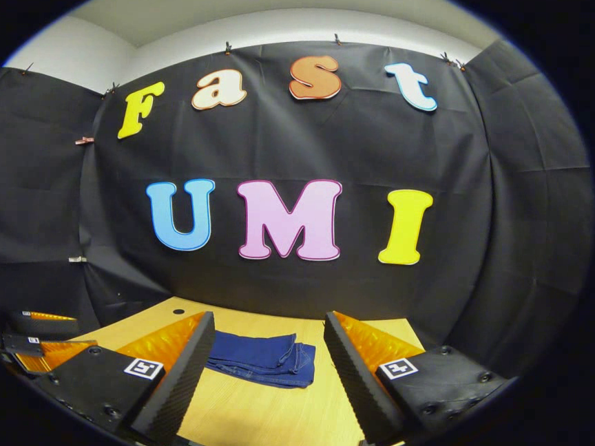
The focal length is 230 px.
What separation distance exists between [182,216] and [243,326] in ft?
1.884

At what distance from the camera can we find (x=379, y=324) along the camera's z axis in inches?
29.95

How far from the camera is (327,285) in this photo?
79.0cm

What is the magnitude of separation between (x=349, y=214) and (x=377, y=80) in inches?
24.27

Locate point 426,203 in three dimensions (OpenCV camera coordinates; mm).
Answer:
(470, -77, 695)

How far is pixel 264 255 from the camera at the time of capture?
0.799 metres

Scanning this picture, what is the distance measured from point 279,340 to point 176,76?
137.5 centimetres

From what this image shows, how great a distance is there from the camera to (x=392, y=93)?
0.650 meters

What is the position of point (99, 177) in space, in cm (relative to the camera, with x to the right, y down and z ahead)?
(-107.3, -29.4, 82.0)

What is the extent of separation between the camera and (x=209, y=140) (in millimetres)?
776

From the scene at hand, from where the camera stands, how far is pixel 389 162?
70.1cm

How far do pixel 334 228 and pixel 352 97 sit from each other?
0.558 meters

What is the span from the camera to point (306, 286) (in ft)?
2.637

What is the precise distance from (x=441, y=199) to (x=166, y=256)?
116.8 centimetres

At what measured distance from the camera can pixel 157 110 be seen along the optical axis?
770 millimetres

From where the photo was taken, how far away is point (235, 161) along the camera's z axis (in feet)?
2.541

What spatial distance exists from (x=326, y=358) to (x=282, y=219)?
1.834 ft

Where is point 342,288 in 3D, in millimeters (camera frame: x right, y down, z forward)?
(176, 274, 785)
